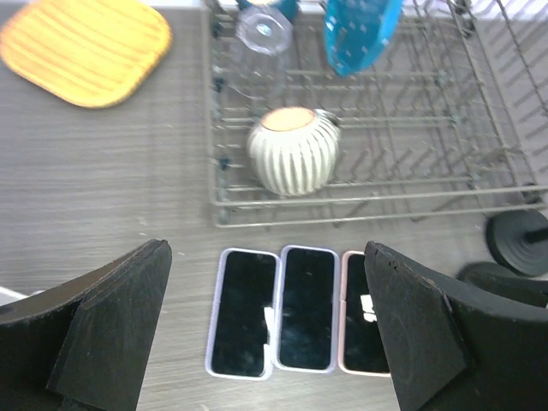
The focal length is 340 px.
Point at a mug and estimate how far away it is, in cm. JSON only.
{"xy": [294, 141], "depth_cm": 34.7}
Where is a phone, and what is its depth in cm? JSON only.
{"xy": [238, 354], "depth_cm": 39.0}
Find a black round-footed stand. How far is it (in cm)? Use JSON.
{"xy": [516, 235], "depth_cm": 49.0}
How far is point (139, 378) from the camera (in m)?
0.115
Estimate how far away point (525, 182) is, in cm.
53.6
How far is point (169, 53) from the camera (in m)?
0.519
